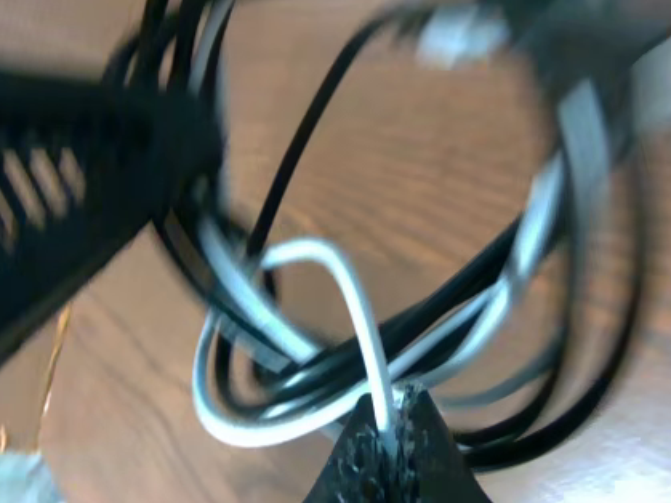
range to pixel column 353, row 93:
0.413 m
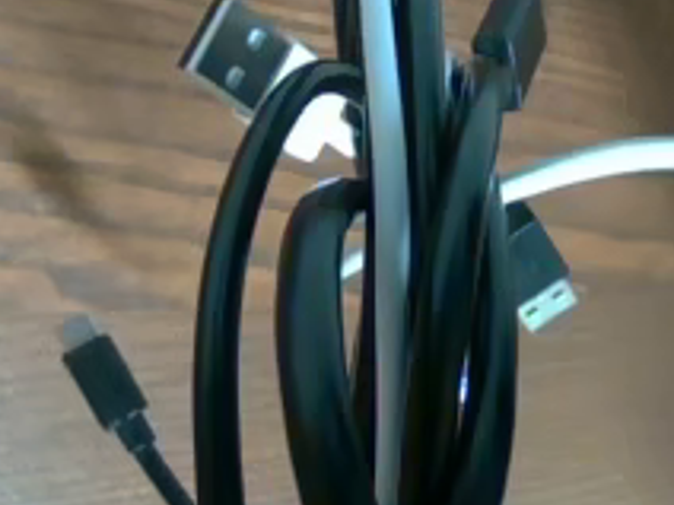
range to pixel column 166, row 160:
0.298 m
